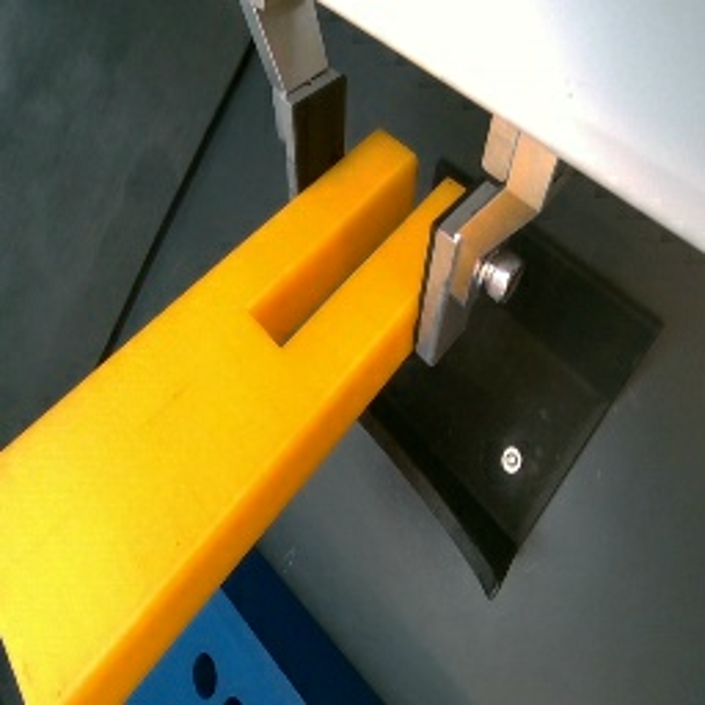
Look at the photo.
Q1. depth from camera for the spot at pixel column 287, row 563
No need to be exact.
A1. Approximately 29 centimeters

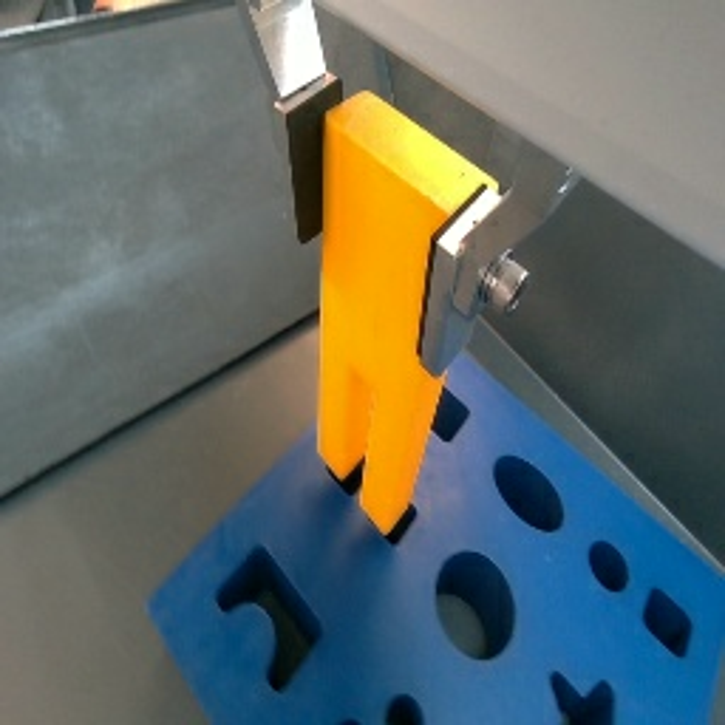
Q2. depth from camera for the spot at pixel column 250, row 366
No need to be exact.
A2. Approximately 36 centimeters

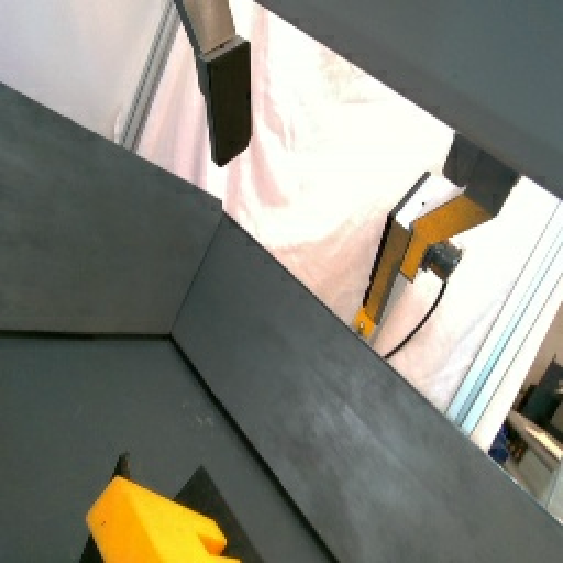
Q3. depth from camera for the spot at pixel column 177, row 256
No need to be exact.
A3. Approximately 56 centimeters

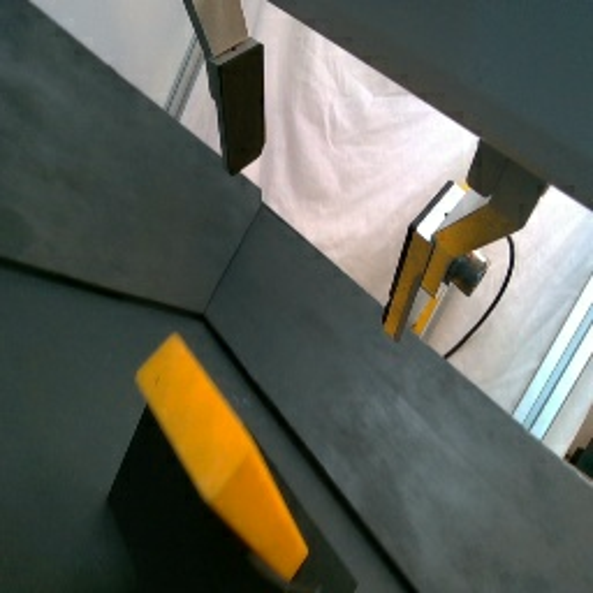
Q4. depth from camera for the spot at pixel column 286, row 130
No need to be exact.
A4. Approximately 77 centimeters

